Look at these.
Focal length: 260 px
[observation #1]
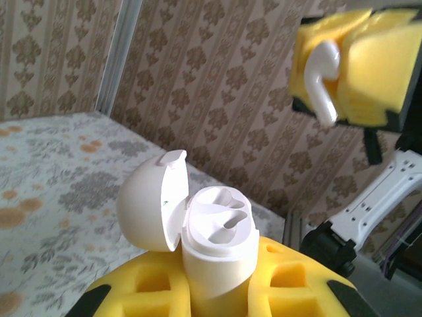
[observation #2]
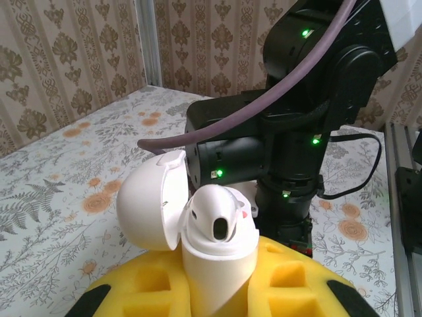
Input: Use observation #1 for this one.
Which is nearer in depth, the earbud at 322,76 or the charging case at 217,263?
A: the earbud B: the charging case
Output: B
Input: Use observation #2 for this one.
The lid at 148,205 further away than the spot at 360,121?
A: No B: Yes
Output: A
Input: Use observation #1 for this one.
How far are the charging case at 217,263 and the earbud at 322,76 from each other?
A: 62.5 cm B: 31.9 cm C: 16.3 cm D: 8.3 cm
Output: D
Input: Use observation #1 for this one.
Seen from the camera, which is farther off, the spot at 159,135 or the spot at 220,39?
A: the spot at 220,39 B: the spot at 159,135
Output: B
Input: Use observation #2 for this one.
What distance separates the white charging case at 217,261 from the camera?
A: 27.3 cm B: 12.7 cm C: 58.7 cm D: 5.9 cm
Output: D
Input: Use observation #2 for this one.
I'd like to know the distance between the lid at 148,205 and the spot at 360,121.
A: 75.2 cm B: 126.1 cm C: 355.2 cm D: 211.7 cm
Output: A
